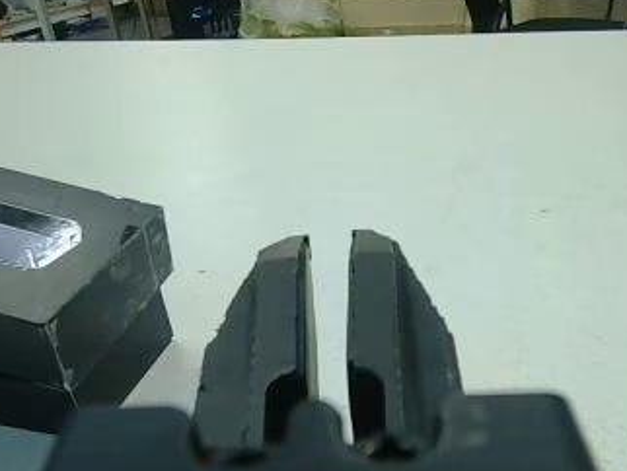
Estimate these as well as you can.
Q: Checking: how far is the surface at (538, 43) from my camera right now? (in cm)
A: 54.5
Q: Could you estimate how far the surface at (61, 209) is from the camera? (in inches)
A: 6.3
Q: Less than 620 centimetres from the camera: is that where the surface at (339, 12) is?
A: yes
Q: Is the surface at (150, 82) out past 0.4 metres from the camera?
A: yes
